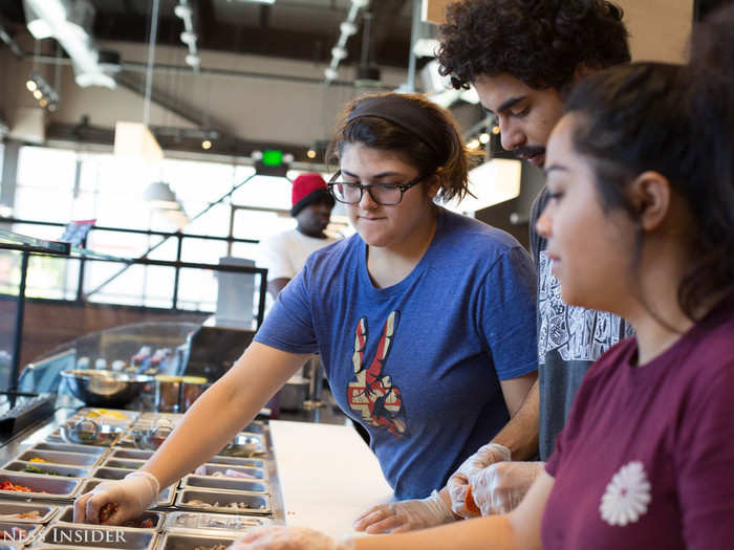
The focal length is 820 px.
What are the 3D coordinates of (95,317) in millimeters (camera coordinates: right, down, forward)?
(-1136, 180, 3443)

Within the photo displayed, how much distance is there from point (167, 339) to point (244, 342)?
0.39 m

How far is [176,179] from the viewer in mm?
13562

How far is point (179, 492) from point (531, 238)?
93 cm

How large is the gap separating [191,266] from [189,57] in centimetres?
857

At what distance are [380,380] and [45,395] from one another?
63.7 inches

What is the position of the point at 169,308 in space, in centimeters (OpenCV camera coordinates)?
(-85, 14, 353)

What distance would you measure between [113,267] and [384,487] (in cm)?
1062

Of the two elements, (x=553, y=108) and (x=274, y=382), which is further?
(x=274, y=382)

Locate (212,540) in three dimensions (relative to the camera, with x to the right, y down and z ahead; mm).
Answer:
(-279, 479, 1484)

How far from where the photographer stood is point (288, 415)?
3.25 m

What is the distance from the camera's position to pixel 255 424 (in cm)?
284

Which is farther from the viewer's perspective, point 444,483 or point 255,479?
point 255,479

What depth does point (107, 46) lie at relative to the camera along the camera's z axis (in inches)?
489

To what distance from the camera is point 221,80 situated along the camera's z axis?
13.6m

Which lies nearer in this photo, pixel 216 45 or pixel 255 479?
pixel 255 479

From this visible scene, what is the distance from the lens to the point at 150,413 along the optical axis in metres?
2.87

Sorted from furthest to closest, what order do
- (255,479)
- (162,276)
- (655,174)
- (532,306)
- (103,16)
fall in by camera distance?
(103,16)
(162,276)
(255,479)
(532,306)
(655,174)

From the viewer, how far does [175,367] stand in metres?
3.34

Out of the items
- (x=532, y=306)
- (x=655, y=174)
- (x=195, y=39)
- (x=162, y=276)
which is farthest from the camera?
(x=195, y=39)

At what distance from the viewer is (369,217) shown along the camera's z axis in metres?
1.62

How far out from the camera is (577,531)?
2.45 feet

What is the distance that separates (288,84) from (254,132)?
996 millimetres
